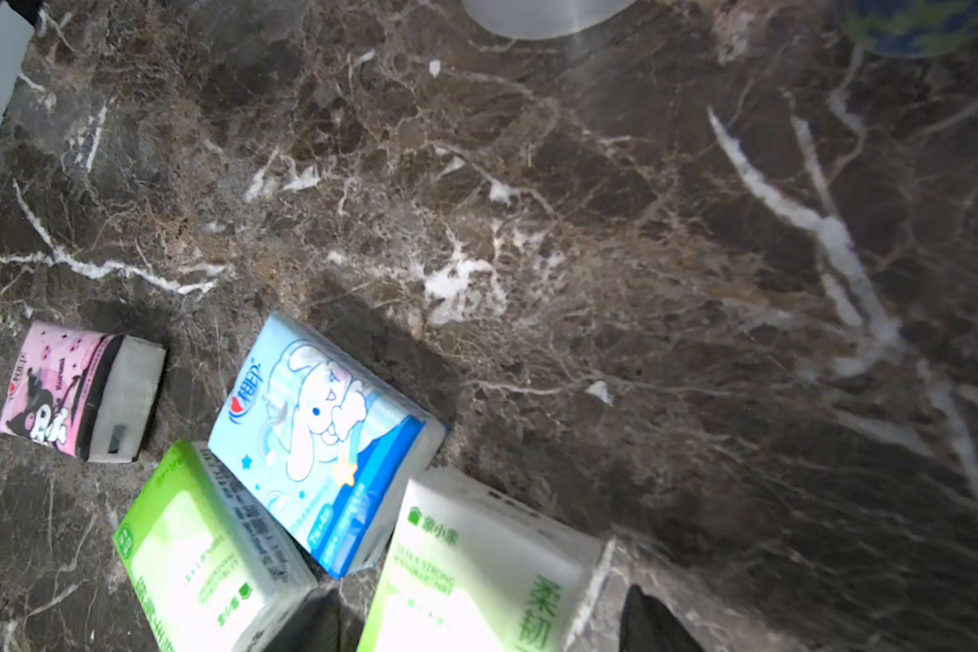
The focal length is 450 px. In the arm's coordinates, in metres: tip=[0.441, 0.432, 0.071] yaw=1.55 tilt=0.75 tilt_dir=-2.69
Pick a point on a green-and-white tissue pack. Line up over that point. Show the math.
Green-and-white tissue pack: at (460, 638)
Where the gripper would land: (513, 585)
Error right in the image ≈ -0.015 m
Error up in the image ≈ -0.013 m
Image right, in the arm's axes = (cos(yaw), sin(yaw)) = (cos(1.55), sin(1.55)) = (0.021, 1.000)
Image up, in the arm's axes = (-sin(yaw), cos(yaw)) = (-1.000, 0.021)
Move = error right × image right + error up × image up = -0.015 × (0.021, 1.000) + (-0.013) × (-1.000, 0.021) = (0.013, -0.015) m
Goal = tip + move = (0.441, 0.432) + (0.013, -0.015) = (0.454, 0.417) m
Distance to move = √(0.013² + (-0.015)²) = 0.01985 m
Lined up before moving (within 0.02 m)? 0.01985 < 0.02, so yes
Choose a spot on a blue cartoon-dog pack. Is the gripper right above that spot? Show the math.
Blue cartoon-dog pack: at (319, 430)
Where the gripper would land: (513, 585)
Error right in the image ≈ -0.065 m
Error up in the image ≈ 0.037 m
Image right, in the arm's axes = (cos(yaw), sin(yaw)) = (cos(1.55), sin(1.55)) = (0.021, 1.000)
Image up, in the arm's axes = (-sin(yaw), cos(yaw)) = (-1.000, 0.021)
Move = error right × image right + error up × image up = -0.065 × (0.021, 1.000) + 0.037 × (-1.000, 0.021) = (-0.038, -0.064) m
Goal = tip + move = (0.441, 0.432) + (-0.038, -0.064) = (0.403, 0.368) m
Distance to move = √((-0.038)² + (-0.064)²) = 0.074 m
Lined up (within 0.02 m)? 0.074 ≥ 0.02, so no
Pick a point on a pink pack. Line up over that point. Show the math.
Pink pack: at (75, 394)
Where the gripper would land: (513, 585)
Error right in the image ≈ -0.201 m
Error up in the image ≈ 0.053 m
Image right, in the arm's axes = (cos(yaw), sin(yaw)) = (cos(1.55), sin(1.55)) = (0.021, 1.000)
Image up, in the arm's axes = (-sin(yaw), cos(yaw)) = (-1.000, 0.021)
Move = error right × image right + error up × image up = -0.201 × (0.021, 1.000) + 0.053 × (-1.000, 0.021) = (-0.057, -0.200) m
Goal = tip + move = (0.441, 0.432) + (-0.057, -0.200) = (0.384, 0.232) m
Distance to move = √((-0.057)² + (-0.200)²) = 0.208 m
Lined up before moving (within 0.02 m)? 0.208 ≥ 0.02, so no
